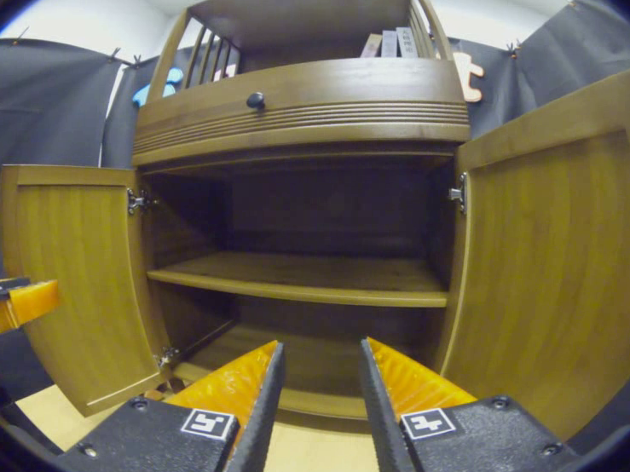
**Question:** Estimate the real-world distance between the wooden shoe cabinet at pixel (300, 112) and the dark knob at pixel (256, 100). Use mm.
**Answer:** 63 millimeters.

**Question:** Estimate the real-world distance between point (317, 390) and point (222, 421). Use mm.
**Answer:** 544 millimeters.

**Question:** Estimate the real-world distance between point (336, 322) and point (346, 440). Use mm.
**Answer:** 385 millimeters.

